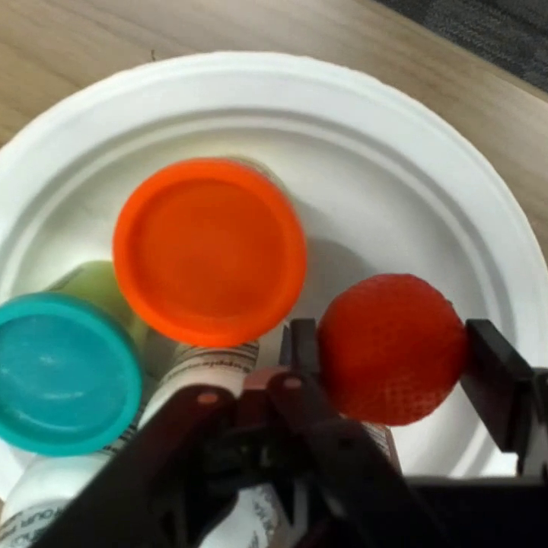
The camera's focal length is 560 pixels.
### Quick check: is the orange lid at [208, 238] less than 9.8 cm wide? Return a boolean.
True

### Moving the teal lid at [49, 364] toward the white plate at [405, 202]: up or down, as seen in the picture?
up

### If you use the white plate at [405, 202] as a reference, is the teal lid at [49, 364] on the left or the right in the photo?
left

